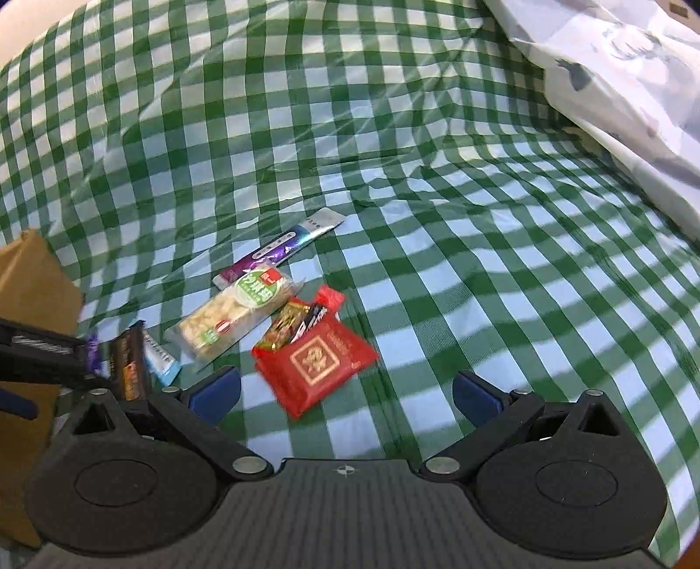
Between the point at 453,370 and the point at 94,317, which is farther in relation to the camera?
the point at 94,317

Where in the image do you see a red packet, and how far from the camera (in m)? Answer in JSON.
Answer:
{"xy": [316, 360], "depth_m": 0.246}

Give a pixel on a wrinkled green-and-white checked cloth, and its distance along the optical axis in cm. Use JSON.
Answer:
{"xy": [437, 218], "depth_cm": 35.9}

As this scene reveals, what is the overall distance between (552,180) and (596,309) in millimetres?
250

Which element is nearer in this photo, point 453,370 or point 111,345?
point 453,370

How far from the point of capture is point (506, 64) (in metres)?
0.461

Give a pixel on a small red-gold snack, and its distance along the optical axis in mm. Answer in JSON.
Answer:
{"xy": [293, 324], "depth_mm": 277}

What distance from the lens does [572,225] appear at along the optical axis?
33.3 cm

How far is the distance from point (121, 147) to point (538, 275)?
54.9cm

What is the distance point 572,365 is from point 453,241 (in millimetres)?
174

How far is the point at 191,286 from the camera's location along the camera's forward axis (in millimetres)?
335

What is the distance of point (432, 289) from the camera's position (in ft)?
0.948

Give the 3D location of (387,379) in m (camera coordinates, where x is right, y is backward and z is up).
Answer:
(0.030, -0.236, -0.064)

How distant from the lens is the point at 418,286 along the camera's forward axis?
0.970 feet

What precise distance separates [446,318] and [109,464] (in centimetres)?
25.4

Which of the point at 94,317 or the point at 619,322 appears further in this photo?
the point at 94,317

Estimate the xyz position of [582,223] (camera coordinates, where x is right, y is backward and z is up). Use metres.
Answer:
(0.302, -0.333, 0.089)

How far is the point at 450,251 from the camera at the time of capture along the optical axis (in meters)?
0.318

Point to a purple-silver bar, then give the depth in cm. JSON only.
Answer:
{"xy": [285, 249], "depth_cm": 34.5}

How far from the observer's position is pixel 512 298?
26.8cm

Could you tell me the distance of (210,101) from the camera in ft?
1.232

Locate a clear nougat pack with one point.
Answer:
(236, 317)
